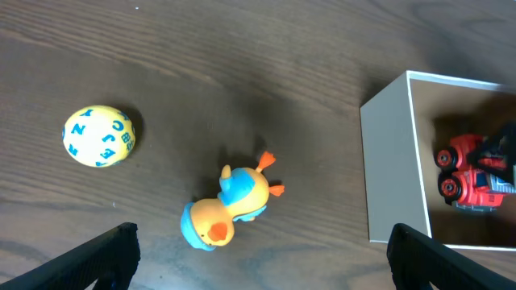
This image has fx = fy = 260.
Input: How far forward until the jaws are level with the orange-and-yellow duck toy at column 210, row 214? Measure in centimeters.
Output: 13.1
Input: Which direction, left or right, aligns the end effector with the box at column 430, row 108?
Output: right
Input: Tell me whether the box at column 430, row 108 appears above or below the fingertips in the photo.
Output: above
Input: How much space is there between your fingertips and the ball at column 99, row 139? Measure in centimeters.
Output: 22.3
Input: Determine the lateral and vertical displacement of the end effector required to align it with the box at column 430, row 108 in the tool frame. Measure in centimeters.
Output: 24.1 right, 4.3 down
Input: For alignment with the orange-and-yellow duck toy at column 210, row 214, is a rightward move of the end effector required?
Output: no
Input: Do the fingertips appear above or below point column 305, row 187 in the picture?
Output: below
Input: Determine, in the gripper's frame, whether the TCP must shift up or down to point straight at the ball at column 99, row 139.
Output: down
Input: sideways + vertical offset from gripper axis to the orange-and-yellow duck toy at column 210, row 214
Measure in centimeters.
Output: 4.9 left, 10.3 down
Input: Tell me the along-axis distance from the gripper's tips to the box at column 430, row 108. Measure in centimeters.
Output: 28.4
